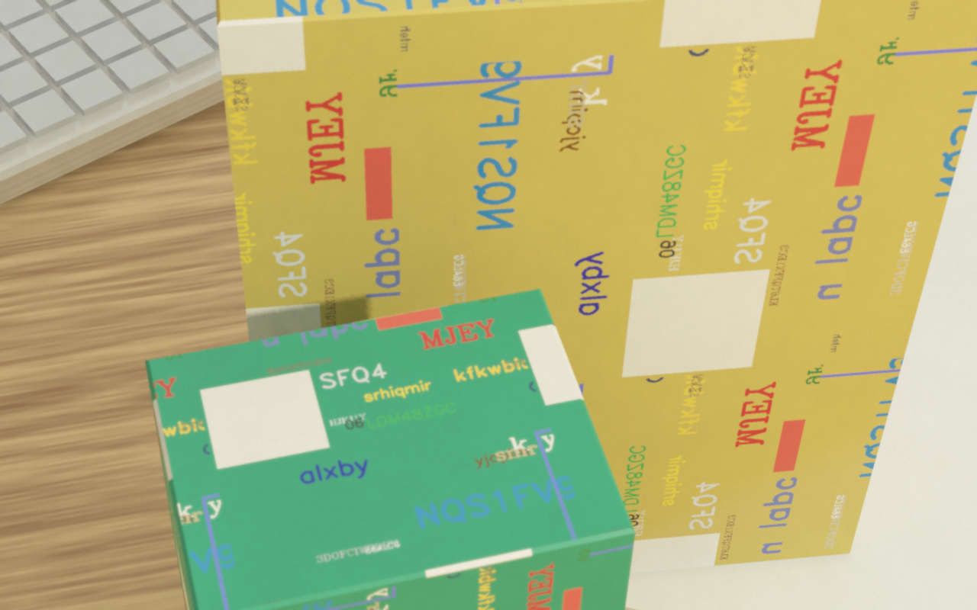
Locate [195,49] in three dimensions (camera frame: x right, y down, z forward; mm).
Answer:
(-106, -92, 706)

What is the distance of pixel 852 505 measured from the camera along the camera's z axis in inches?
22.17

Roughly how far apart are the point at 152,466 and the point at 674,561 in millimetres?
162

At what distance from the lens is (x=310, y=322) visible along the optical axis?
0.477m

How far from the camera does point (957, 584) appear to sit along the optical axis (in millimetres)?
576

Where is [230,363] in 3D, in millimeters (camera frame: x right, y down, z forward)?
(-53, 12, 405)

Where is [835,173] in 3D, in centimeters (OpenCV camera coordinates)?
(8.2, -3.1, 46.1)

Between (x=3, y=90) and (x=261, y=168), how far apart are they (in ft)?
0.927

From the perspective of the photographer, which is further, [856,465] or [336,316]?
[856,465]

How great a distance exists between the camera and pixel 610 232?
466 millimetres

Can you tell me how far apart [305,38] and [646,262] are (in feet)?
0.362

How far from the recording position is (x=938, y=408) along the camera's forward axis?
621mm

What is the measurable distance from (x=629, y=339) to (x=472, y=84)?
99 millimetres

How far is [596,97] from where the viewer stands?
43.3 cm

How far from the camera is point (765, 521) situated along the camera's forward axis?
22.19 inches

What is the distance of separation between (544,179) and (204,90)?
0.280m

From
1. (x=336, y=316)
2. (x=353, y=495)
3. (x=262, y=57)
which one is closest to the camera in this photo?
(x=353, y=495)

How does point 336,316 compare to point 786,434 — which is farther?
point 786,434

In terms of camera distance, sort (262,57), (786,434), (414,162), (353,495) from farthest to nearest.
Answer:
(786,434) → (414,162) → (262,57) → (353,495)

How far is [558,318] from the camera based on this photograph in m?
0.487

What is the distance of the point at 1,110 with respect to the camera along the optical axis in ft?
2.250

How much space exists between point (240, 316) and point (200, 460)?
25.7 cm

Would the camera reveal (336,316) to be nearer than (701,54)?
No
